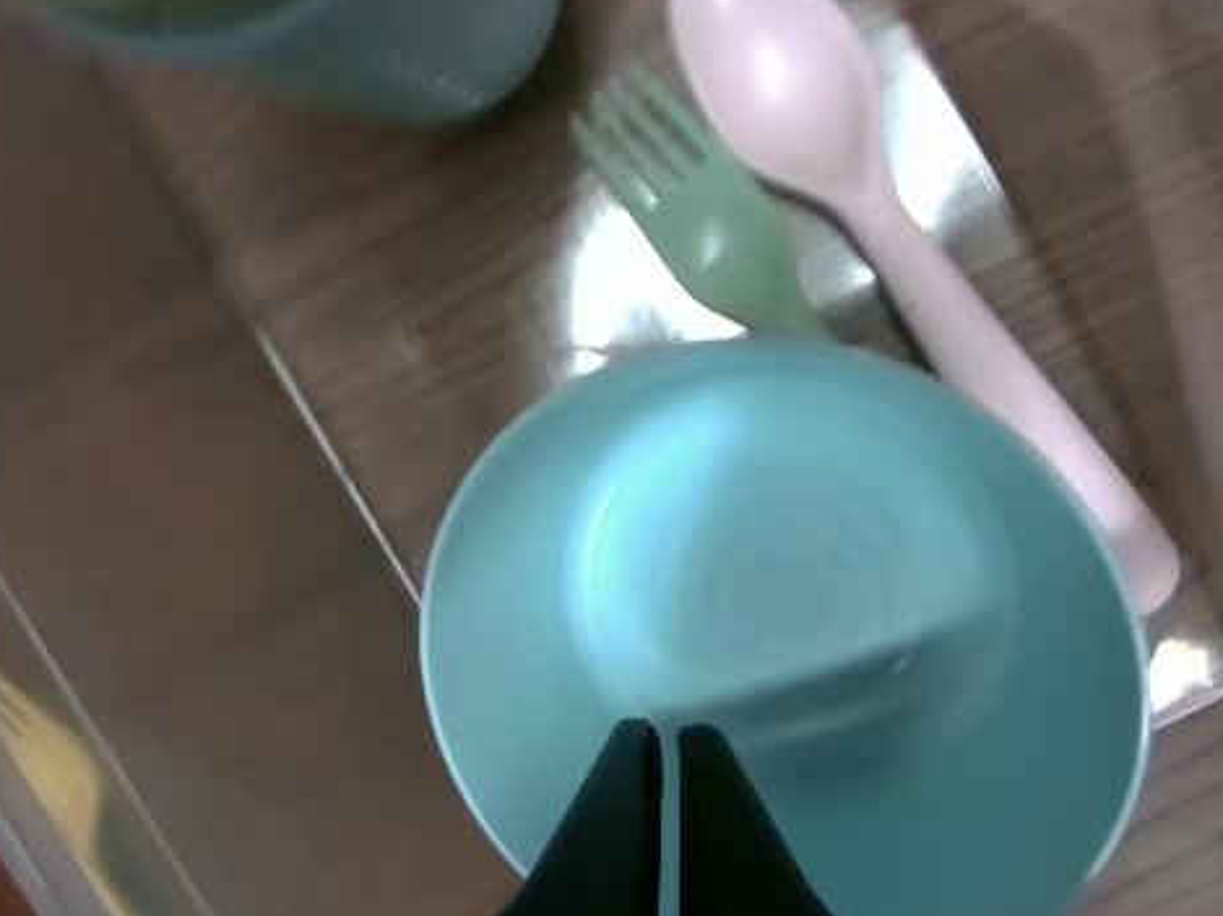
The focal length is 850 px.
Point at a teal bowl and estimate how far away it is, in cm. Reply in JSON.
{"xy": [766, 550], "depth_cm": 18.0}
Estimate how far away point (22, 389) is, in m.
0.21
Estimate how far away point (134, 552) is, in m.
0.21
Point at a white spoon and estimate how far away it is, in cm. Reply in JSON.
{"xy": [771, 50], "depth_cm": 16.5}
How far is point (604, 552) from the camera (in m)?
0.18
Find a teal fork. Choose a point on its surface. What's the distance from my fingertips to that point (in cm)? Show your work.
Where the fingertips would meet: at (666, 757), depth ≈ 9.5 cm
Teal fork: at (690, 196), depth ≈ 17.7 cm
Forward = object depth - fingertip depth = 17.7 - 9.5 = 8.2 cm
Right of the fingertips ≈ 0.4 cm
Down from the fingertips ≈ -8.9 cm
Distance = √(forward² + right² + down²) = √(8.2² + 0.4² + (-8.9)²) = 12.1 cm
